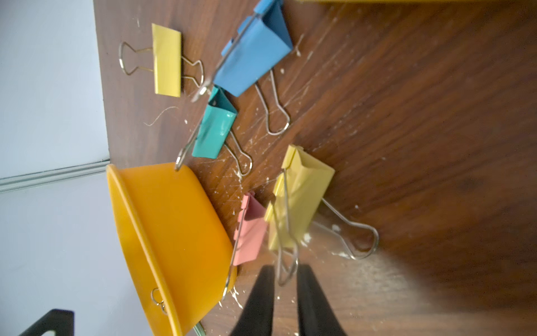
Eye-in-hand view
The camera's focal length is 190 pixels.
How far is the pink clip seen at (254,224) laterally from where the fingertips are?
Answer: Left by 1.6 cm
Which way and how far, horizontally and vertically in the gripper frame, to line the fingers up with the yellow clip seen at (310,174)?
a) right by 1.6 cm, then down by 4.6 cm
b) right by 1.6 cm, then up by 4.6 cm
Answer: b
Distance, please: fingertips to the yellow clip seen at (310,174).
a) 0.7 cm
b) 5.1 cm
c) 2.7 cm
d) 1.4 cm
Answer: b
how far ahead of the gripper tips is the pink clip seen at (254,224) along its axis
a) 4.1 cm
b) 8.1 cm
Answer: a
